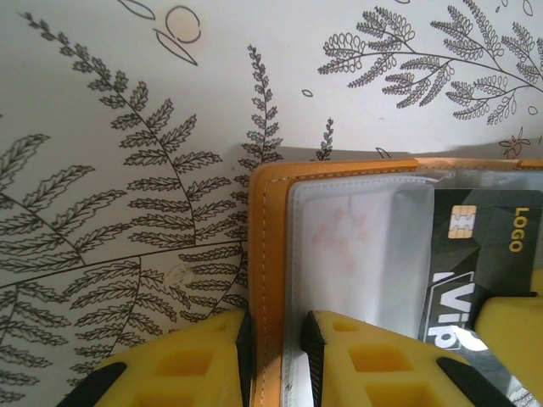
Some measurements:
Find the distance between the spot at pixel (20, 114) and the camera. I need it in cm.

approximately 6.2 cm

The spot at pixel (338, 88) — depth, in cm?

approximately 9.0 cm

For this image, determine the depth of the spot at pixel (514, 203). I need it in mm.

approximately 111 mm

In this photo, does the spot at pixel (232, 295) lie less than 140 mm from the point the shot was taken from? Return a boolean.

true

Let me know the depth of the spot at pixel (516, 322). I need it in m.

approximately 0.103 m

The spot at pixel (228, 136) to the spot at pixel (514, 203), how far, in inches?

approximately 3.9 in

